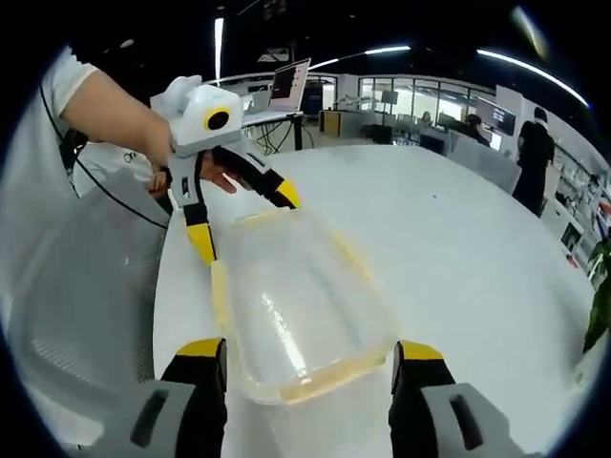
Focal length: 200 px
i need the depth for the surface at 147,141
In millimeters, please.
173
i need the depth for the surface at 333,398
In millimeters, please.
132
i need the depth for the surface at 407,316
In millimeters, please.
192
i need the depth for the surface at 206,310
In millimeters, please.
204
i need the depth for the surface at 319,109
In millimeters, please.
4751
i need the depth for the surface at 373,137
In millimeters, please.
4383
